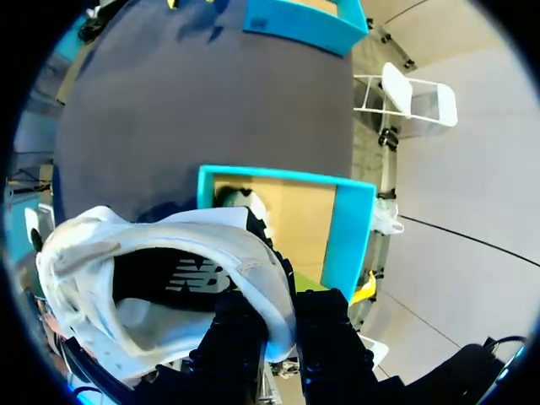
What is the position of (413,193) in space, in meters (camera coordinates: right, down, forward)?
(1.084, -0.115, 1.171)

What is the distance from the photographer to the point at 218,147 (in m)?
0.345

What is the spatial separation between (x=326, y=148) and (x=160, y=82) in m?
0.453

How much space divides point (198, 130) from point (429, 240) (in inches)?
60.79

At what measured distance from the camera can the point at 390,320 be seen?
51.22 inches

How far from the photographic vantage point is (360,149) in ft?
4.359

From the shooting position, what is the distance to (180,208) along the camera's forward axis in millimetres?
344

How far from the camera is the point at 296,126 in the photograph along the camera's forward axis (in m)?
0.382

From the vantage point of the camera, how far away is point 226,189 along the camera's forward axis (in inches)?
14.19

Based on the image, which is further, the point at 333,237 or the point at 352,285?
the point at 333,237

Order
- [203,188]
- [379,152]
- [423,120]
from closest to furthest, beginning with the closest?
[203,188]
[423,120]
[379,152]

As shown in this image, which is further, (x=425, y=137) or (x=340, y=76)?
(x=425, y=137)

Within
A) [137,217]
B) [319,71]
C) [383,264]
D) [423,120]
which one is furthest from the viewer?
[383,264]

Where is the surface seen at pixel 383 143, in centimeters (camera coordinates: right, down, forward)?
(92.2, -58.0, 135.8)

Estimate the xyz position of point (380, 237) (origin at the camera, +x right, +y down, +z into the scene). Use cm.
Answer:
(97.0, 29.7, 155.8)

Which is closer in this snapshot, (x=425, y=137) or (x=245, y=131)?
(x=245, y=131)

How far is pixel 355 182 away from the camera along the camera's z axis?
287 mm

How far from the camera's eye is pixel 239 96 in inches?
13.14

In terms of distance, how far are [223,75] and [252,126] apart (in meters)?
0.156

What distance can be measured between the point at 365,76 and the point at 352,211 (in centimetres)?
146.7

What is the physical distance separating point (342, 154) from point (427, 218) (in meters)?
1.166

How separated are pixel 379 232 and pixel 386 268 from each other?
418 millimetres

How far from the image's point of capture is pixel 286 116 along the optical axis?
1.217 feet
